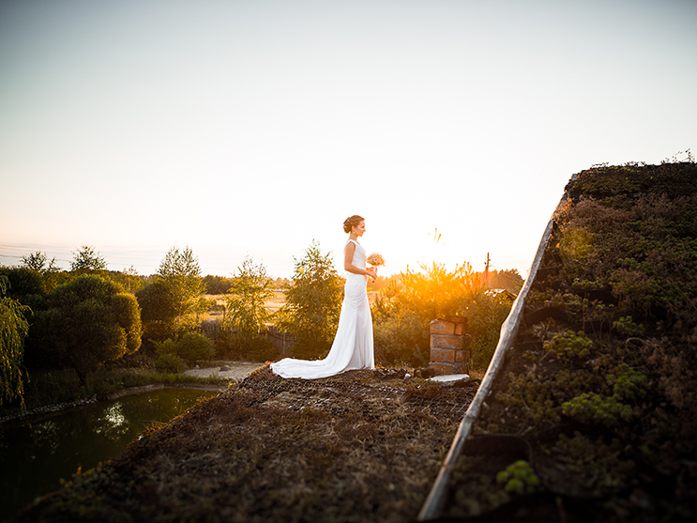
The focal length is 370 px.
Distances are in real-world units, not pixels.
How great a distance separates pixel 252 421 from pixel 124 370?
6.43m

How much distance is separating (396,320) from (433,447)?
19.0ft

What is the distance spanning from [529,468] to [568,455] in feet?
1.25

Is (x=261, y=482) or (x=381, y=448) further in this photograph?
(x=381, y=448)

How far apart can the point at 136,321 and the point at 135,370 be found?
3.78ft

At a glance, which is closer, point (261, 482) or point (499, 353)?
point (261, 482)

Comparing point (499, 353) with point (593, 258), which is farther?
point (593, 258)

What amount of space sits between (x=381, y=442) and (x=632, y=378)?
2060mm

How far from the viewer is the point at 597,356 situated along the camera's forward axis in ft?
10.7

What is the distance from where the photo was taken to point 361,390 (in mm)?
5060

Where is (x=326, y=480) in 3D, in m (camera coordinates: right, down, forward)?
(-0.15, 1.53, 2.61)

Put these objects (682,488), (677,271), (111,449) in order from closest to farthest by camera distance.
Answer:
1. (682,488)
2. (677,271)
3. (111,449)

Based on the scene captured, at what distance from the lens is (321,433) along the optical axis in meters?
3.54

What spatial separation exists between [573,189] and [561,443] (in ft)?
19.1

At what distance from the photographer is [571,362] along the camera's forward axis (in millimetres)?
3297

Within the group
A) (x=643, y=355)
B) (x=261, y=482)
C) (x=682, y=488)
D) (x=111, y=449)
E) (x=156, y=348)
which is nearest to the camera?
(x=682, y=488)

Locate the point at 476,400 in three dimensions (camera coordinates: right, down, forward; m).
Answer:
(1.03, 1.12, 3.00)

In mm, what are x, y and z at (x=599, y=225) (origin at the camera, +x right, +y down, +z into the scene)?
(3559, -501, 5240)

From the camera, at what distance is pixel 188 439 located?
3.38 meters

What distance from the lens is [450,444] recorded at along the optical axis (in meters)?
3.22

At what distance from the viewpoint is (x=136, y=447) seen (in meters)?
3.19

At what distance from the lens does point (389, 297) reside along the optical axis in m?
10.5

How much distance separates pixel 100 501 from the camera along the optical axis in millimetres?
2367
